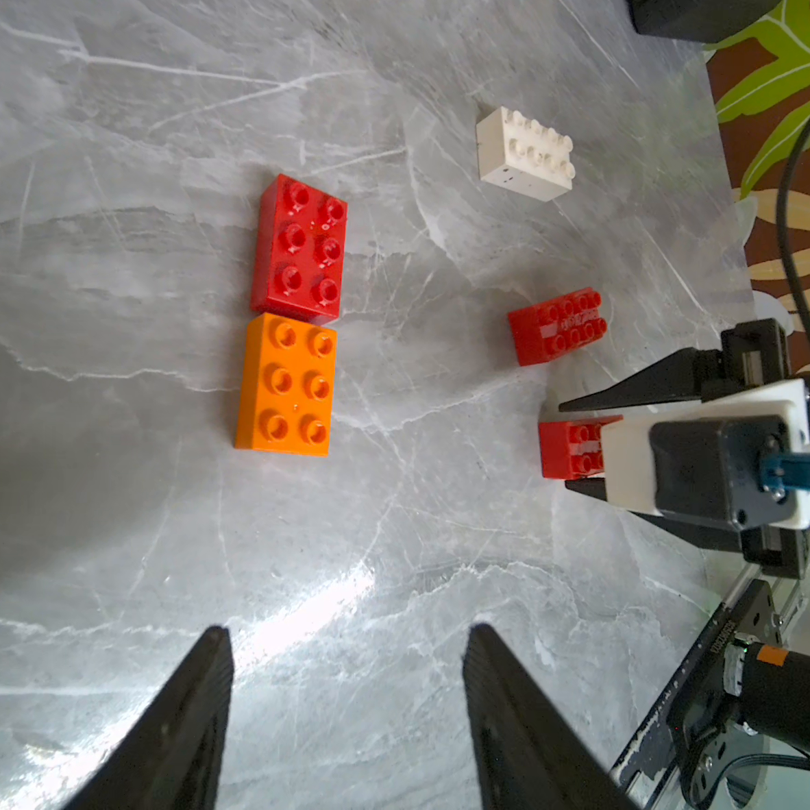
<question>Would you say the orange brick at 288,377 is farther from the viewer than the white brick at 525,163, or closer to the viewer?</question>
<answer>Closer.</answer>
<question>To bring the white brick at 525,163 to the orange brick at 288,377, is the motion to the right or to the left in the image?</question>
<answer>Left.</answer>
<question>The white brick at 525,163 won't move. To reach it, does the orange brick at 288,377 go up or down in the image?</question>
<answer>Up.</answer>
